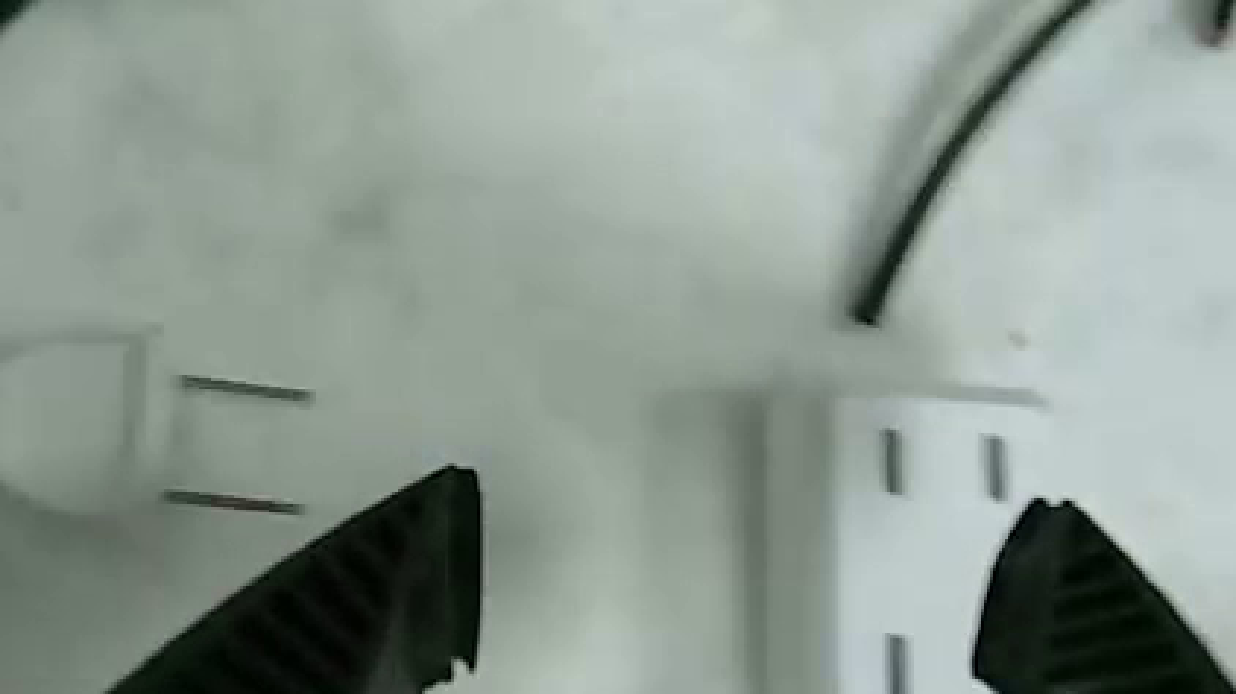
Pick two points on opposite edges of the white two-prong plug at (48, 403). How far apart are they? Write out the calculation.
True span: about 2.0 cm
Edges: (48, 341), (48, 508)
Span in the image = 508 - 341 = 167 px
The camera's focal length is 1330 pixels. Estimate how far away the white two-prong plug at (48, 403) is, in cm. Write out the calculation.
Depth = focal length * true span / span in the image = 1330 * 2.0 / 167 = 15.9 cm
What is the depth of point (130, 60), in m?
0.166
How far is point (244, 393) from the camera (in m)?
0.160
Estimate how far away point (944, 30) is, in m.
0.183
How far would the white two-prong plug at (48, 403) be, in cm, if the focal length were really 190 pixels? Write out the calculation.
Depth = focal length * true span / span in the image = 190 * 2.0 / 167 = 2.3 cm
